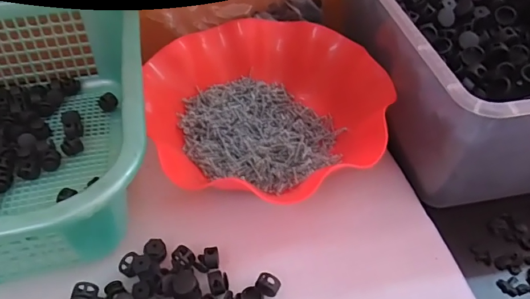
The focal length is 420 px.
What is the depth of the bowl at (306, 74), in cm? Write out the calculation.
Edges: (144, 98), (396, 98)
Physical span ≈ 24.1 cm
Span in the image = 396 − 144 = 252 px
Depth = focal length × physical span / span in the image = 420 × 24.1 / 252 = 40.2 cm
